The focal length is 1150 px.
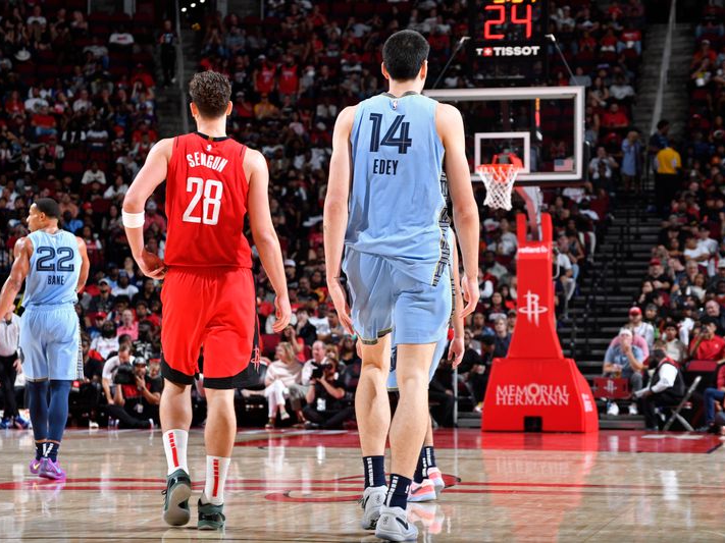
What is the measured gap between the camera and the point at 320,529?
16.9 feet

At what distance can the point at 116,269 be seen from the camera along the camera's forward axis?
19.2m

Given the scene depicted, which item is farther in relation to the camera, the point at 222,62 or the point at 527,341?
the point at 222,62

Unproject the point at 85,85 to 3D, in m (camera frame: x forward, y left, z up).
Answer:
(24.22, 5.87, 3.95)

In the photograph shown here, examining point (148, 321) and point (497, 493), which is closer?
point (497, 493)

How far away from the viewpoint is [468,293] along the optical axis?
5218 millimetres

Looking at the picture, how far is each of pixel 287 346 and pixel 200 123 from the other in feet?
33.3

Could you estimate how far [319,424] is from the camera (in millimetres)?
14768

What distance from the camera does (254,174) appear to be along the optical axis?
219 inches

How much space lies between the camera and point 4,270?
1908 cm

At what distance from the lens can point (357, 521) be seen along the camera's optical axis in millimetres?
5461

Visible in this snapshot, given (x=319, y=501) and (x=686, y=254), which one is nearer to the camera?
(x=319, y=501)

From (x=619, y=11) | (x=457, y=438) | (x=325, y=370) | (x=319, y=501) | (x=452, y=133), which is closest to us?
(x=452, y=133)

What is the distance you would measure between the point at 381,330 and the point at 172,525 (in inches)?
51.7

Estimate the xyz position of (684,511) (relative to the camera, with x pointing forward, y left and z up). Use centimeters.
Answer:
(585, -163, -122)

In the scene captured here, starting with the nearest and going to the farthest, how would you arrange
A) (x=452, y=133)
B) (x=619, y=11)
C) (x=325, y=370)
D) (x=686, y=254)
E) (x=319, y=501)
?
1. (x=452, y=133)
2. (x=319, y=501)
3. (x=325, y=370)
4. (x=686, y=254)
5. (x=619, y=11)

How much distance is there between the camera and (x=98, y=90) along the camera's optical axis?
24009mm

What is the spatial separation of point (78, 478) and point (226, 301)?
125 inches

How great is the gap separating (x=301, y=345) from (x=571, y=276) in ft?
15.3

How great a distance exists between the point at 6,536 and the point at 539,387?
9.17 metres

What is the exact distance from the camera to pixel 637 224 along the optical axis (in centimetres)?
1989

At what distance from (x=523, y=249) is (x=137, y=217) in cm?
875

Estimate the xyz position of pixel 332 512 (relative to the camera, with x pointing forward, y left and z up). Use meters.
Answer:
(5.76, 0.15, -1.21)
